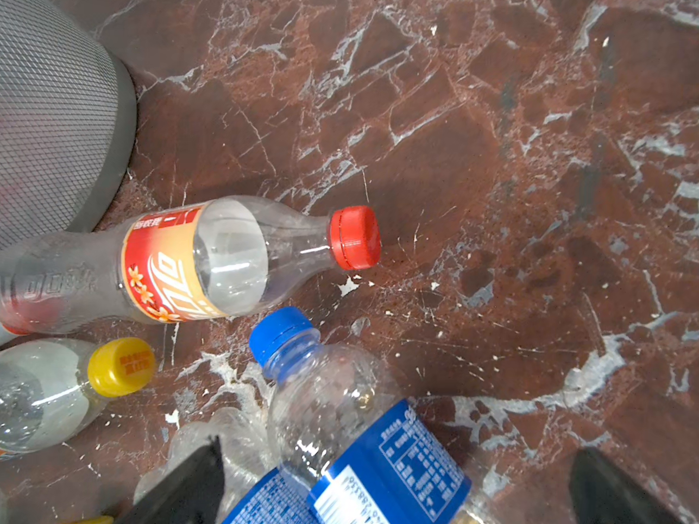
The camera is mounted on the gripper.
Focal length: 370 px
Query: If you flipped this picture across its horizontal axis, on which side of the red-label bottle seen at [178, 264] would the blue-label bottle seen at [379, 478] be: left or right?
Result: right
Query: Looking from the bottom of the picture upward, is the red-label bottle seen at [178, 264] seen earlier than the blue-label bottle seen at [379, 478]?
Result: no
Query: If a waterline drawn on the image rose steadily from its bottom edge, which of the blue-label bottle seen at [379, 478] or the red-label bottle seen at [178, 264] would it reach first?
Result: the blue-label bottle
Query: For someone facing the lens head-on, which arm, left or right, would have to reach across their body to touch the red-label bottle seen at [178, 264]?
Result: left
